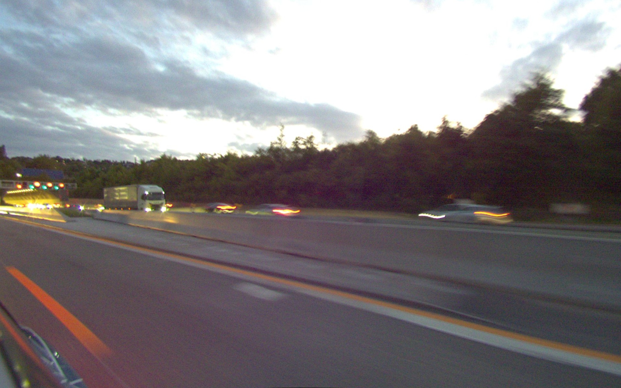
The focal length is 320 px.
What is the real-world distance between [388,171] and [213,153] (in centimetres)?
4812

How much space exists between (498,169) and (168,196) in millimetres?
67001

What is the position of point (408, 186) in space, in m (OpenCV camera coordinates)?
(11.56, -0.71, 36.31)

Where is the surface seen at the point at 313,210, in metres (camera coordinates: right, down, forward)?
(0.98, 2.17, 41.88)

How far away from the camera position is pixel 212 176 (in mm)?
75518

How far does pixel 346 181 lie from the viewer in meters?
41.8

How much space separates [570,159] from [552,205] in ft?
25.9

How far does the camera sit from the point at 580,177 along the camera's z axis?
27.5 m

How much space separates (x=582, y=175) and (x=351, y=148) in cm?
3070

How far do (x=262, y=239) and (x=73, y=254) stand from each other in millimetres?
5343

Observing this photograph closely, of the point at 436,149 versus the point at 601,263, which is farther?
the point at 436,149

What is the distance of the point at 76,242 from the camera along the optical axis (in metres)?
11.6

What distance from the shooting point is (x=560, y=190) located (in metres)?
28.8

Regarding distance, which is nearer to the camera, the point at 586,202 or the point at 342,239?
the point at 342,239

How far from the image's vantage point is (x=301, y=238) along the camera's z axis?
782 cm

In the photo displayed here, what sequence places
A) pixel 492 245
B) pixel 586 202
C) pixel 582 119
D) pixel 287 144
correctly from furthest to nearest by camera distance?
pixel 287 144 → pixel 582 119 → pixel 586 202 → pixel 492 245

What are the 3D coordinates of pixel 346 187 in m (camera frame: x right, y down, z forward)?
(5.19, -0.70, 41.25)

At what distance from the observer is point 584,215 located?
22.3 metres

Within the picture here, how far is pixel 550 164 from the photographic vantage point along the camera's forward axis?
26827 millimetres

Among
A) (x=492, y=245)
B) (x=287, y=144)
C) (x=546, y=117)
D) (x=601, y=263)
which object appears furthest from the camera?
(x=287, y=144)

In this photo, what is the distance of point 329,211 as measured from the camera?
128 feet

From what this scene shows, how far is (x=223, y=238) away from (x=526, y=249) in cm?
806

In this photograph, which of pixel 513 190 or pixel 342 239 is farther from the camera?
pixel 513 190
